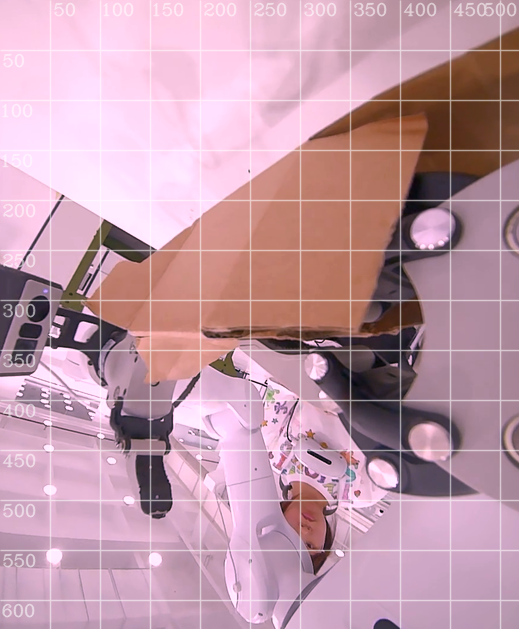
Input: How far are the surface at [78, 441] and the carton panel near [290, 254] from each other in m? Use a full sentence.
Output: The direct distance between the surface at [78, 441] and the carton panel near [290, 254] works out to 7.324 meters.
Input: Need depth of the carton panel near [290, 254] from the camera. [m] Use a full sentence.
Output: The camera is separated from the carton panel near [290, 254] by 0.078 meters.
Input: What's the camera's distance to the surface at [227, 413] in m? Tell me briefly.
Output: The camera depth at the surface at [227, 413] is 0.507 meters.
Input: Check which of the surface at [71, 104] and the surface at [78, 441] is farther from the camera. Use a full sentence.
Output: Checking the surface at [71, 104] against the surface at [78, 441], the farther from the camera turns out to be the surface at [78, 441].
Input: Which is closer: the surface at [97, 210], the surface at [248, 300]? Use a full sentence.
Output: Comparing how far the surface at [97, 210] and the surface at [248, 300] are from the camera, the nearer is the surface at [248, 300].
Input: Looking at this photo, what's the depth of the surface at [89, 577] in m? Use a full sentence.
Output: Along the camera's viewing axis, the surface at [89, 577] is 3.419 meters out.
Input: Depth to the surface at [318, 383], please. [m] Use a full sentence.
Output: From the look of it, the surface at [318, 383] is 0.086 meters from the camera.
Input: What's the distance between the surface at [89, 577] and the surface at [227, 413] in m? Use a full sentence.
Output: Measured in 3D, the distance from the surface at [89, 577] to the surface at [227, 413] is 5.114 meters.
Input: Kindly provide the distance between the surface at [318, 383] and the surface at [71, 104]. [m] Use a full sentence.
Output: Taking depth into account, the surface at [318, 383] and the surface at [71, 104] are 0.369 meters apart.
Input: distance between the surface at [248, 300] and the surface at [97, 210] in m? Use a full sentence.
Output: The segment joining the surface at [248, 300] and the surface at [97, 210] has a length of 0.526 meters.
